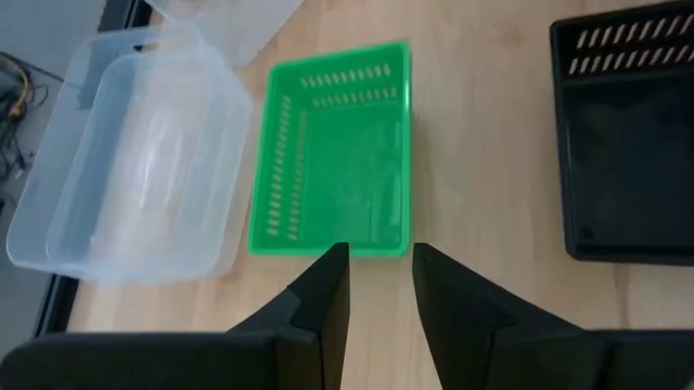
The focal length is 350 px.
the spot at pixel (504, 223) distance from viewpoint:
9.9 inches
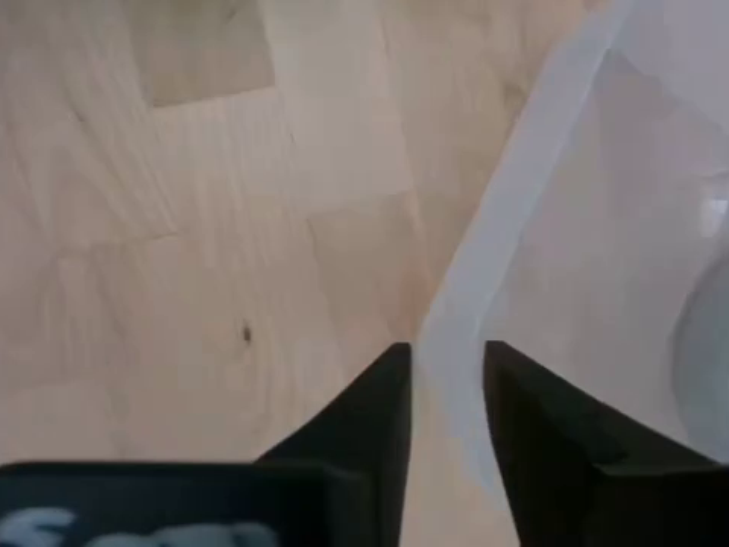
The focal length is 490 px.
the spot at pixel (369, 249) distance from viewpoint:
7.9 inches
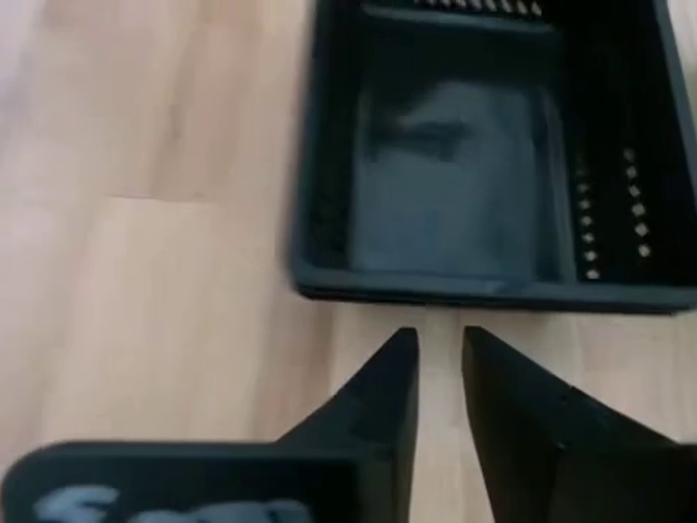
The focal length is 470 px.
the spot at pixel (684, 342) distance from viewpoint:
6.7 inches
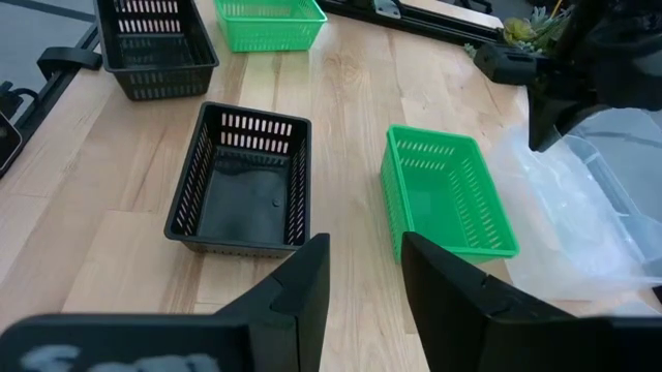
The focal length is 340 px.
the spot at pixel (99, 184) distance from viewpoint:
12.3 inches
